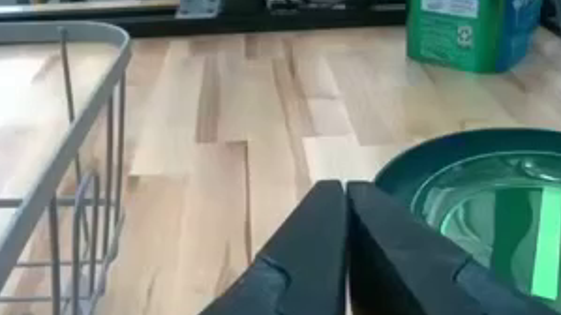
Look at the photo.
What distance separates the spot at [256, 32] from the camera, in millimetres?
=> 667 mm
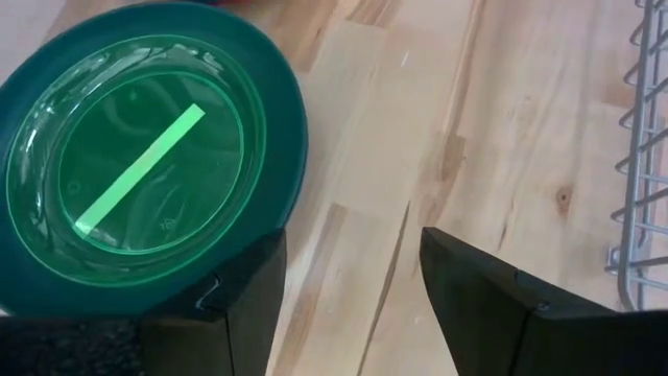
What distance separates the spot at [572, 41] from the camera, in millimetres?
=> 222 mm
